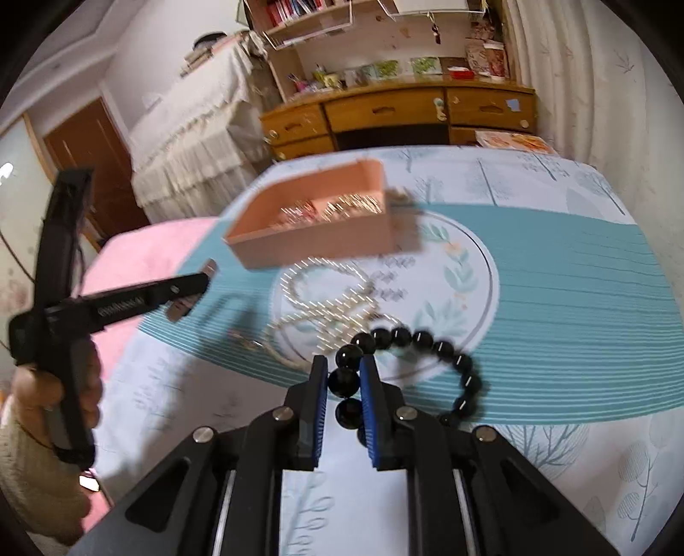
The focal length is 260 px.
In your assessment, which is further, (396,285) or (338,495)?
(396,285)

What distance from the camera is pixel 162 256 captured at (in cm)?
71.4

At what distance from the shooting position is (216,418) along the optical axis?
17.5 centimetres

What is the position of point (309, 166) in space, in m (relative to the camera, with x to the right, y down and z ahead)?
(-0.063, -0.243, 0.450)

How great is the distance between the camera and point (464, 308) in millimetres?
181

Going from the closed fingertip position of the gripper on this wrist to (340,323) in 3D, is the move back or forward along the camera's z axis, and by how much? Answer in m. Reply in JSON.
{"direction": "forward", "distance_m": 0.073}

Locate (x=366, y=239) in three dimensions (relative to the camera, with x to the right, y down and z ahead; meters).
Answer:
(0.020, -0.049, 0.228)

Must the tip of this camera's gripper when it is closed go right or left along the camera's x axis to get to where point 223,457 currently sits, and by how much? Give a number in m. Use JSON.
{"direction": "left", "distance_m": 0.038}

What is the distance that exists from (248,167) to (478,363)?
4.427ft

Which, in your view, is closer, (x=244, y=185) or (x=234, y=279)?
(x=234, y=279)

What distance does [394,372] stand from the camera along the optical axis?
16.6 cm

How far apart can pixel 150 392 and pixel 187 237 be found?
0.66 m

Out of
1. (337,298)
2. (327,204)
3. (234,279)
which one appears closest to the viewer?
(337,298)

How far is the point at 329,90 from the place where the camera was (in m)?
1.03

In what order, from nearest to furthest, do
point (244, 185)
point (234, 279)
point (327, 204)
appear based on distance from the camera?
point (234, 279)
point (327, 204)
point (244, 185)

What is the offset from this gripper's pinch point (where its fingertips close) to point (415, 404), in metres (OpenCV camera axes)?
(0.044, 0.031, 0.019)

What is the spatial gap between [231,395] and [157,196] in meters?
2.06

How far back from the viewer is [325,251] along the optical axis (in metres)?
0.25

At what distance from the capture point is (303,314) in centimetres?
22.0

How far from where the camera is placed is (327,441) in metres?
0.15

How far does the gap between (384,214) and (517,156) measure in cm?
31.5

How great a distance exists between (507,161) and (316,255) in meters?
0.32

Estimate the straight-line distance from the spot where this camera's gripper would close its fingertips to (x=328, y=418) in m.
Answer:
0.05

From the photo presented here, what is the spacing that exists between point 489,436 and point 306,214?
0.31 metres

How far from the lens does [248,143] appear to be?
1096 mm

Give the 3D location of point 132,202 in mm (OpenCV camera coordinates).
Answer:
(-2529, -1102, 2233)

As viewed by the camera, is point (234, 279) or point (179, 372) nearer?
point (179, 372)
